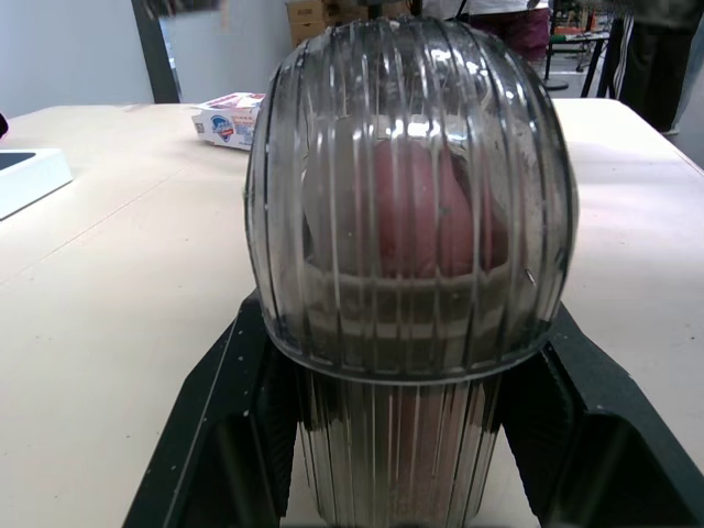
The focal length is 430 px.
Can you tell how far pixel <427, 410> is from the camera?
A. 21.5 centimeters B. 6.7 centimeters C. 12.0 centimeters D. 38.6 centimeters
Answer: B
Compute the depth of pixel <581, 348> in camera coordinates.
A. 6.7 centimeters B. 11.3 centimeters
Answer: A
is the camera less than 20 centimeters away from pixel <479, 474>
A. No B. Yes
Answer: B
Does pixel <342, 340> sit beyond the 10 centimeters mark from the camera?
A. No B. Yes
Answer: A
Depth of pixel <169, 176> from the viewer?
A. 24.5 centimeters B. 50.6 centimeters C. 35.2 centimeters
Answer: C
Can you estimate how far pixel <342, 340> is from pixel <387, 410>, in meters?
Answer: 0.015 meters.
